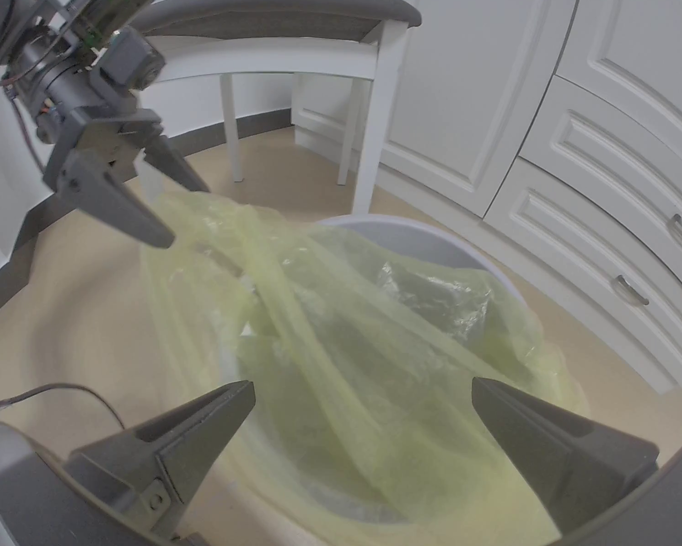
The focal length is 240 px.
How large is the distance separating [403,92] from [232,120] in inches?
18.01

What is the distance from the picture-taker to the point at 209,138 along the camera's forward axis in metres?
0.837

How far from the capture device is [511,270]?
0.533 m

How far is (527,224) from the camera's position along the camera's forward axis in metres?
0.443

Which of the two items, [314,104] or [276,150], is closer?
[314,104]

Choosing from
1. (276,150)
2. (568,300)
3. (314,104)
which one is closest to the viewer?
(568,300)

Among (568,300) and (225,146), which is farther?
(225,146)

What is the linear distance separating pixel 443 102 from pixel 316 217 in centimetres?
41.4

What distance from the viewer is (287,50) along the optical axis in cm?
18.7

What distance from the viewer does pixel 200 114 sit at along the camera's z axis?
75.0 cm

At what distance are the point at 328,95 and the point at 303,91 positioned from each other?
0.134m

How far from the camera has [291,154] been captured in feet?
2.743

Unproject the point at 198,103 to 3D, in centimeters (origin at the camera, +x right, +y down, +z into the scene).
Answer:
(-56.1, -64.4, 71.5)

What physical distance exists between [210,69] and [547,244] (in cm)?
68.1

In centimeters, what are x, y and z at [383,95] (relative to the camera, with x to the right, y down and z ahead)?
(4.6, -20.2, 22.9)

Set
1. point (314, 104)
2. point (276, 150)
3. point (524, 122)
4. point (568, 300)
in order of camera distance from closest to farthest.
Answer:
point (524, 122)
point (568, 300)
point (314, 104)
point (276, 150)

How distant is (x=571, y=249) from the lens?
1.270 ft

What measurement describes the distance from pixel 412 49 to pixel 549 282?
657 mm

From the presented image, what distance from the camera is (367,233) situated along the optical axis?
224mm

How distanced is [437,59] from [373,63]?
1.150 ft

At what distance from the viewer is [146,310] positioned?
38.2 cm

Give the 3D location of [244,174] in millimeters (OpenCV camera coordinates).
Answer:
(-321, -318, 717)

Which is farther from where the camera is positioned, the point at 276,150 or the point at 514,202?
the point at 276,150
